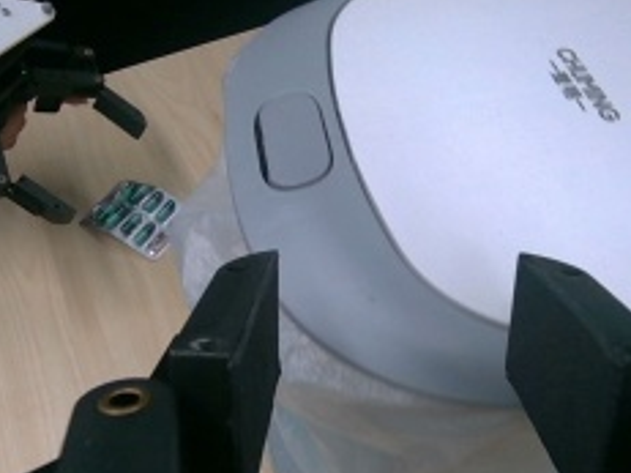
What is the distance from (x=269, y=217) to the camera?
0.168 m

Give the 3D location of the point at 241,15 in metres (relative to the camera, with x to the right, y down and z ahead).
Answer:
(-0.108, -0.330, 0.899)

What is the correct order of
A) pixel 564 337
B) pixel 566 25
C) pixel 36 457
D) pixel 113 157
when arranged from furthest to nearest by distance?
pixel 113 157, pixel 36 457, pixel 566 25, pixel 564 337

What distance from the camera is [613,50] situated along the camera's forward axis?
19.8 cm

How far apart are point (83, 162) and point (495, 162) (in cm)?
44.8

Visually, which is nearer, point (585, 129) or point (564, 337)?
point (564, 337)

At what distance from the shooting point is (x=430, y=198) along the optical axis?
0.165 meters

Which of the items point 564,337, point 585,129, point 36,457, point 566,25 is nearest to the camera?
point 564,337

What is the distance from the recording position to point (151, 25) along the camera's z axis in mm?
844

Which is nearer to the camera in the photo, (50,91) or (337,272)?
(337,272)

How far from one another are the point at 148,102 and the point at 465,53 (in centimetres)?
44.2

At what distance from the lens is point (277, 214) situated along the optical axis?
0.551 feet

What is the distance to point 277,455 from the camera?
34.1 cm

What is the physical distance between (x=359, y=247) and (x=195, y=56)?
52.7cm

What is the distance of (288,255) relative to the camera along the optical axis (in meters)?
0.160

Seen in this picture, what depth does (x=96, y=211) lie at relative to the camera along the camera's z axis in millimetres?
491

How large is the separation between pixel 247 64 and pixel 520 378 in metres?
0.154

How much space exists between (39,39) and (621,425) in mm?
460

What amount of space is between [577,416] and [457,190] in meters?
0.096

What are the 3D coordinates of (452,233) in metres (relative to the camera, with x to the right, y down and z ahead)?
(0.037, -0.001, 0.157)

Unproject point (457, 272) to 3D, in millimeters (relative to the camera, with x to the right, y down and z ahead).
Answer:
(36, 9, 150)

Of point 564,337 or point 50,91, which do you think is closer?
point 564,337

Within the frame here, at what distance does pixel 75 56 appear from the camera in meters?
0.445
